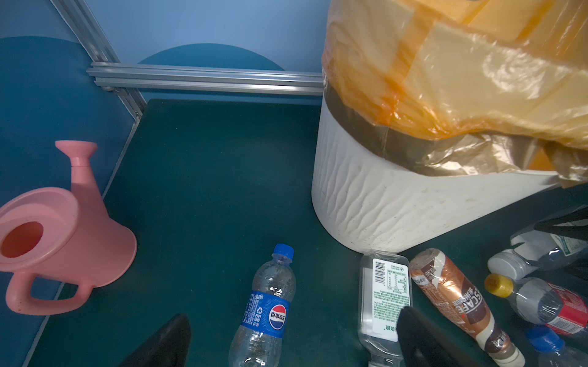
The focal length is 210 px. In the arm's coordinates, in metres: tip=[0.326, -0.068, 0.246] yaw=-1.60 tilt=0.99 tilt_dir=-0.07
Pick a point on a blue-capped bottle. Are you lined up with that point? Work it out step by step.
Blue-capped bottle: pixel (256, 346)
Going straight down, the gripper lands at: (278, 328)
Error right in the image ≈ -0.025 m
Error up in the image ≈ -0.018 m
Image right, in the arm's axes = (cos(yaw), sin(yaw)) = (cos(-1.60), sin(-1.60)) = (-0.029, -1.000)
Image up, in the arm's axes = (-sin(yaw), cos(yaw)) = (1.000, -0.029)
Move = error right · image right + error up · image up = -0.025 · (-0.029, -1.000) + (-0.018) · (1.000, -0.029) = (-0.017, 0.026) m
Goal = tip + move = (0.326, -0.068) + (-0.017, 0.026) = (0.309, -0.042) m
Distance to move = √((-0.017)² + 0.026²) = 0.031 m
Lined up (within 0.02 m)? 0.031 ≥ 0.02, so no
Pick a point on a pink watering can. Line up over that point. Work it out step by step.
Pink watering can: pixel (64, 242)
Going straight down, the gripper lands at: (278, 328)
Error right in the image ≈ -0.236 m
Error up in the image ≈ 0.077 m
Image right, in the arm's axes = (cos(yaw), sin(yaw)) = (cos(-1.60), sin(-1.60)) = (-0.029, -1.000)
Image up, in the arm's axes = (-sin(yaw), cos(yaw)) = (1.000, -0.029)
Move = error right · image right + error up · image up = -0.236 · (-0.029, -1.000) + 0.077 · (1.000, -0.029) = (0.084, 0.234) m
Goal = tip + move = (0.326, -0.068) + (0.084, 0.234) = (0.410, 0.166) m
Distance to move = √(0.084² + 0.234²) = 0.249 m
Lined up already (within 0.02 m)? 0.249 ≥ 0.02, so no
